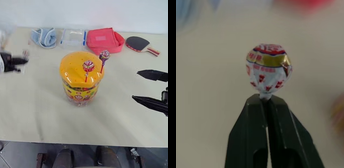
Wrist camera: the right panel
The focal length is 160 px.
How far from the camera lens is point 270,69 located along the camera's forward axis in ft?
0.272

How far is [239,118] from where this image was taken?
0.240 feet

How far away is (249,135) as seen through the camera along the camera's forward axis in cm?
6.1

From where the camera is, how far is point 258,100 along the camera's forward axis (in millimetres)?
84

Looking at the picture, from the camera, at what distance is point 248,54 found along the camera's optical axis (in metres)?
0.093

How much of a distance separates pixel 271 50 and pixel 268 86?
2.0 cm

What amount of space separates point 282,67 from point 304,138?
3.6 centimetres

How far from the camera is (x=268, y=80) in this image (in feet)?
0.273

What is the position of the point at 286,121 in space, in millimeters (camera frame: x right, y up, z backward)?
(11, -16, -70)

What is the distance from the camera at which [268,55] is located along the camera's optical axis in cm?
8.7

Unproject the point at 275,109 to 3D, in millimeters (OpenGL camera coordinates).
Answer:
(7, -12, -76)

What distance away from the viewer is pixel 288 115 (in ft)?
0.239

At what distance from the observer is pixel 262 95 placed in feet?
0.291

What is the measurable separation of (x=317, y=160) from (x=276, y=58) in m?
0.051

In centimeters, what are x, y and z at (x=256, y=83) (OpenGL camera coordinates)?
(-0.2, 0.0, -8.7)

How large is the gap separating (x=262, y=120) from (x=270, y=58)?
34 mm

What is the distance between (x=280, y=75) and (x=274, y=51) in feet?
0.050

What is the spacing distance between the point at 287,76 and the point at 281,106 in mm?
17
